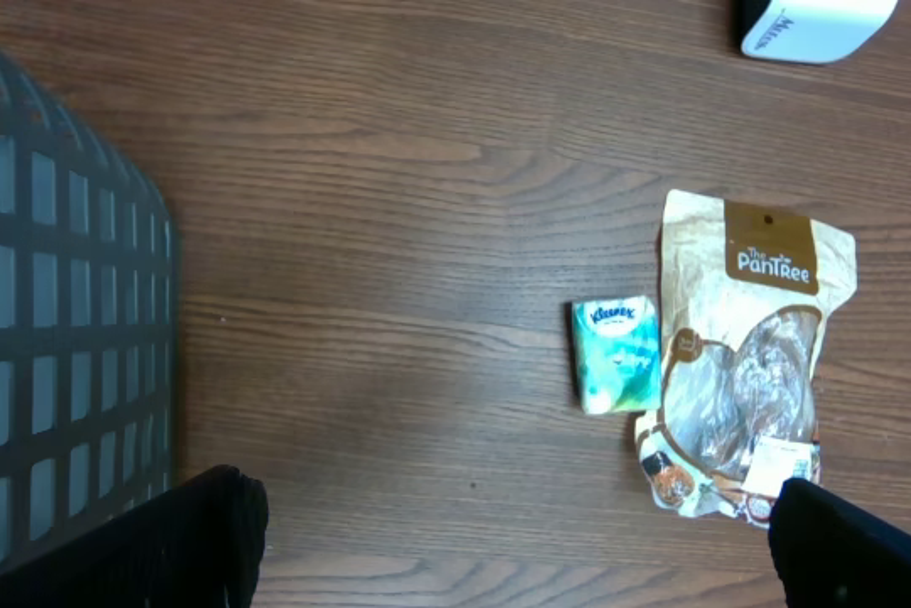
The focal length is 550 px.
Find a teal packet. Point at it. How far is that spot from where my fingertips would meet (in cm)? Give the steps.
Where the fingertips would meet: at (508, 499), depth: about 9.5 cm
Teal packet: at (616, 323), depth: about 36.0 cm
Forward = object depth - fingertip depth = 36.0 - 9.5 = 26.5 cm
Right of the fingertips: about 6.9 cm
Down from the fingertips: about -2.2 cm
Distance = sqrt(forward^2 + right^2 + down^2) = sqrt(26.5^2 + 6.9^2 + (-2.2)^2) = 27.5 cm
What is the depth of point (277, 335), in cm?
36.0
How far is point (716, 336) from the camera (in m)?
0.376
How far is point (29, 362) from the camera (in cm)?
18.6
